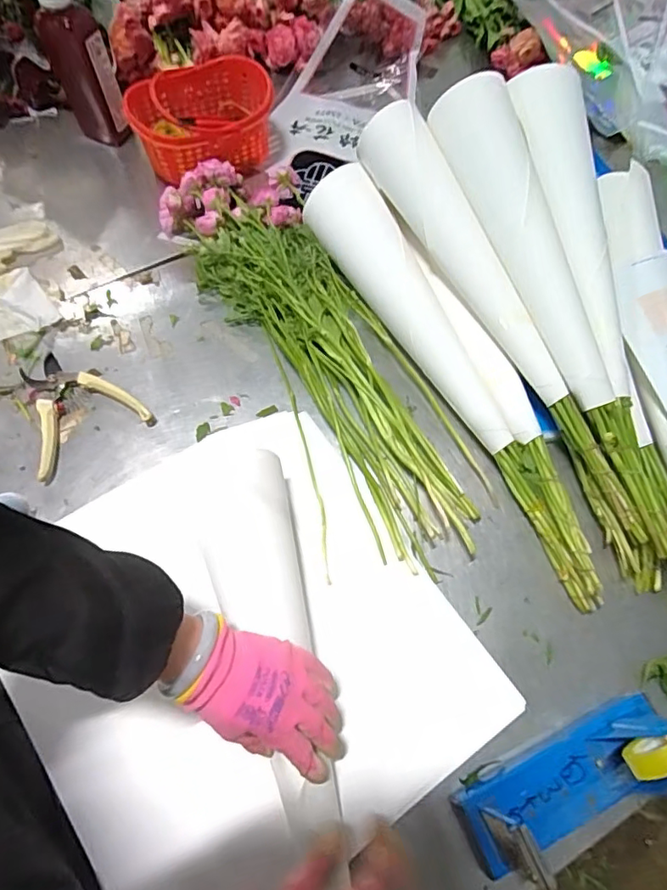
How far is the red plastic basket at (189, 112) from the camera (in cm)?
78.5
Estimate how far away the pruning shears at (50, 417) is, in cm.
61.6
